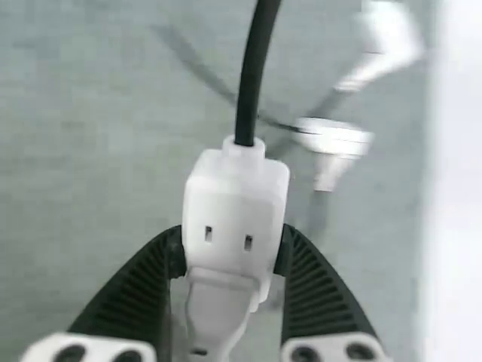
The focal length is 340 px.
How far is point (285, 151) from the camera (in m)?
0.28
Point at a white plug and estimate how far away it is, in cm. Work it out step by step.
Position in the image: (236, 188)
Endpoints: (183, 244), (276, 256)
Size in the image = √((276 - 183)² + (256 - 244)²) = 94 px
Real size ≈ 3.2 cm
Distance = focal length · real size / size in the image = 340 · 3.2 / 94 = 11.6 cm
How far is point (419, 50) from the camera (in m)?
0.31
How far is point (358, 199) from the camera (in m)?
0.33
